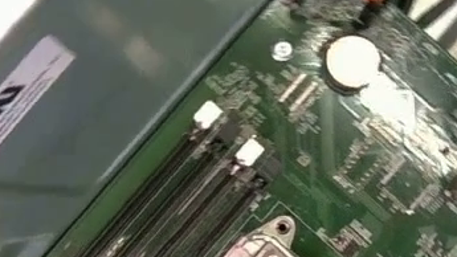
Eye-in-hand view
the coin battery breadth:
0.9 inches
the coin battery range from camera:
8.0 inches
